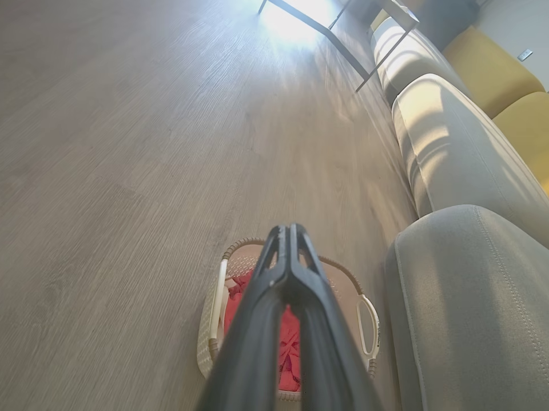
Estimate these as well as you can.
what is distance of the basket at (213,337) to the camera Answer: Approx. 36.9 cm
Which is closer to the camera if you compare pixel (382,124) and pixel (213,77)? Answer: Pixel (213,77)
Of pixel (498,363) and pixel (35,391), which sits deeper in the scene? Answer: Pixel (498,363)
